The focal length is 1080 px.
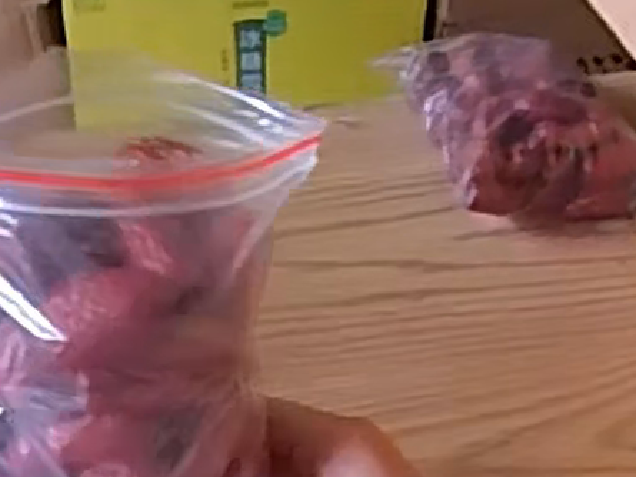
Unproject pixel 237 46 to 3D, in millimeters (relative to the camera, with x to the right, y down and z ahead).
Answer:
(-89, -212, 1197)

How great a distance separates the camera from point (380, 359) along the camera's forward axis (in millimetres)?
524

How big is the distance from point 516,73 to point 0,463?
1.412ft

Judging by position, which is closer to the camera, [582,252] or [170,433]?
[170,433]

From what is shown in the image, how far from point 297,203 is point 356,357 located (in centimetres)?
12.2

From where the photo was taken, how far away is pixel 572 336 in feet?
1.78

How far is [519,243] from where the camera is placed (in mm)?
605

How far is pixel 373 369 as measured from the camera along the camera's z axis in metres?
0.52

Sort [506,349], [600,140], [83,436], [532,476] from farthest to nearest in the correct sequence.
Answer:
1. [600,140]
2. [506,349]
3. [532,476]
4. [83,436]

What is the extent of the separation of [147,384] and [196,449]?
3.0 cm

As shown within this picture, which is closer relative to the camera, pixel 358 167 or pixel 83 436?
pixel 83 436

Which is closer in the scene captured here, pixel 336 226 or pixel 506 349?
pixel 506 349

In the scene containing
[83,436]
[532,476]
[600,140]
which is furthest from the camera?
[600,140]

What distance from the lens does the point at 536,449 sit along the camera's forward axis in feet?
1.58

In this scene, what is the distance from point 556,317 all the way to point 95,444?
0.34 meters

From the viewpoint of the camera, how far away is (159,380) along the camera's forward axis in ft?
0.87

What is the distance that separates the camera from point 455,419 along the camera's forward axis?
495 mm

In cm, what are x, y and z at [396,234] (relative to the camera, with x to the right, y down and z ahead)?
(4.4, -0.2, 60.3)

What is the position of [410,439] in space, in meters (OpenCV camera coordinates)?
(0.042, 0.090, 0.482)

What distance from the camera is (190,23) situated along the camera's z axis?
1178mm

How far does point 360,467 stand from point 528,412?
0.615 ft

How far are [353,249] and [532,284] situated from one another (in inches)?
3.82

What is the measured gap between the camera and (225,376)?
277 millimetres
